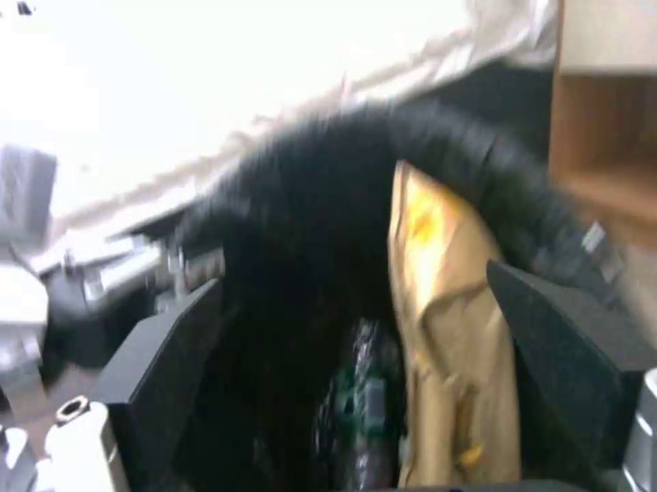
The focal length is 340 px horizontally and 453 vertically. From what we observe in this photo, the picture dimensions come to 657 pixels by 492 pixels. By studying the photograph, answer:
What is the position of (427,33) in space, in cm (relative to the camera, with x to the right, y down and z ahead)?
(19.3, -30.6, 65.3)

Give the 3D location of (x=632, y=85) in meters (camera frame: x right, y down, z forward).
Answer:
(0.763, -0.295, 0.838)

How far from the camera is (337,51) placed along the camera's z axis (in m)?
0.619

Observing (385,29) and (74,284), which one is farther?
(385,29)

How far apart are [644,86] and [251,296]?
1.100 metres

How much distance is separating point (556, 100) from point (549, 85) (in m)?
0.123

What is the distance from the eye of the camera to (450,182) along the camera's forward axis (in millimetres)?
184

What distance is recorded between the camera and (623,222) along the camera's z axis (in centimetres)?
71.8

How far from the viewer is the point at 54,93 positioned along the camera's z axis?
19.62 inches

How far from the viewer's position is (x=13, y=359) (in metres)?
0.149

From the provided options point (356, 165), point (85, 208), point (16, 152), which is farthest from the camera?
point (85, 208)

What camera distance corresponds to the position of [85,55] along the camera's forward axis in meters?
0.505

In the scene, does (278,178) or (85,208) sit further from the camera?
(85,208)

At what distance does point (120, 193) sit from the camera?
56.2 centimetres

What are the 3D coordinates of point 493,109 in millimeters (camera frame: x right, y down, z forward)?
(420, -253, 852)

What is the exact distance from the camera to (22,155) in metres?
0.157

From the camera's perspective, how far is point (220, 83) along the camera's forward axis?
0.570m

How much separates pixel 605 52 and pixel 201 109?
776 millimetres

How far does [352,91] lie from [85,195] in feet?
1.573

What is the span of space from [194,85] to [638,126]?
1.093 metres

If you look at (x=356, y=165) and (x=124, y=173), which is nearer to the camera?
(x=356, y=165)

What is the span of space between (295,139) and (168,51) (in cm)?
43.4

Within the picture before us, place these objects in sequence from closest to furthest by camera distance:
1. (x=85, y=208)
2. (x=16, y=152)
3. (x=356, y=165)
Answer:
(x=16, y=152)
(x=356, y=165)
(x=85, y=208)
